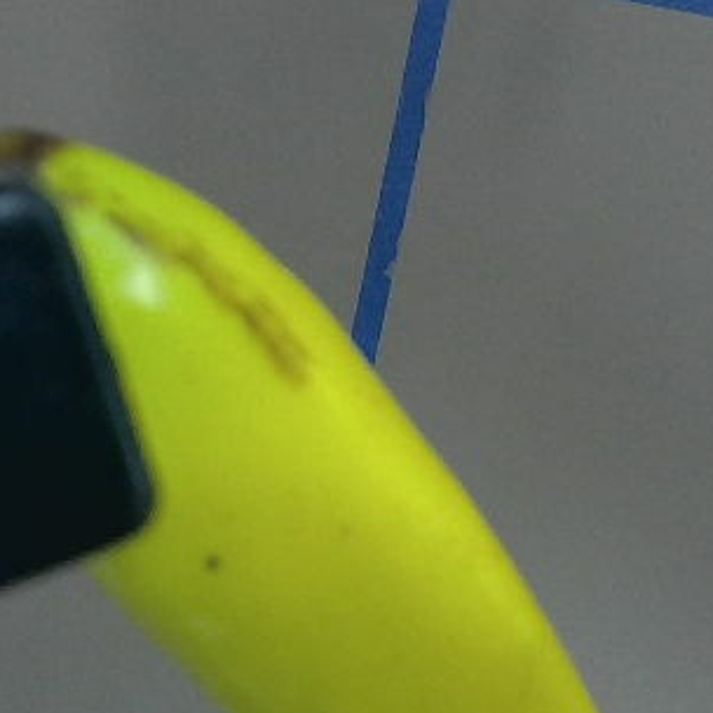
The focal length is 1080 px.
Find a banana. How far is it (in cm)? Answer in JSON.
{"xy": [315, 566], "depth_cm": 10.2}
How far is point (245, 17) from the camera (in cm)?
35.7
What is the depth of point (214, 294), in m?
0.102
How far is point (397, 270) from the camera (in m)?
0.363
